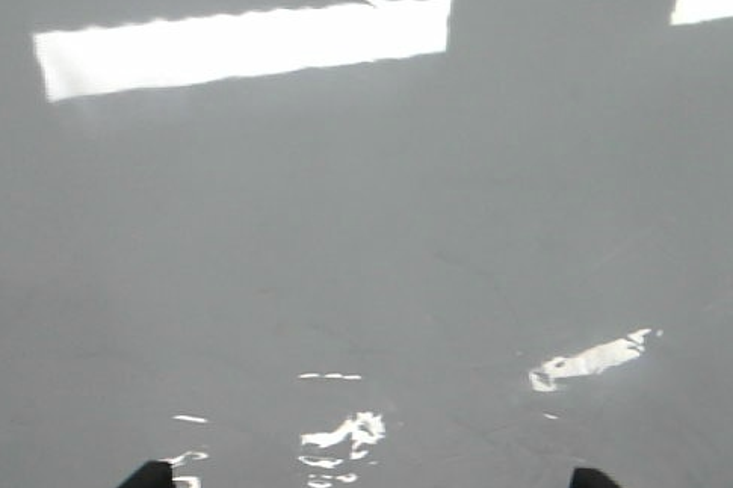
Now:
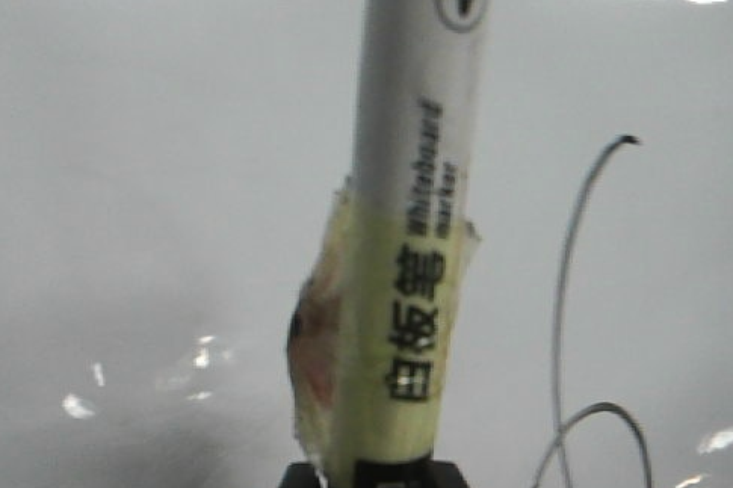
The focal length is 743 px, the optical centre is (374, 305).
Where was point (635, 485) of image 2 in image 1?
out of view
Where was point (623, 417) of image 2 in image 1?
out of view
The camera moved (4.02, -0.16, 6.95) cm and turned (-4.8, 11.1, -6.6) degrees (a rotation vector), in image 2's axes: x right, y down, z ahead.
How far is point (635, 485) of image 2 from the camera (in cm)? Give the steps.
Same point in image 1: out of view, so can't triangulate
Estimated depth: about 25.0 cm
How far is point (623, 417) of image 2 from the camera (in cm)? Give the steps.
Same point in image 1: out of view, so can't triangulate
Estimated depth: about 24.7 cm
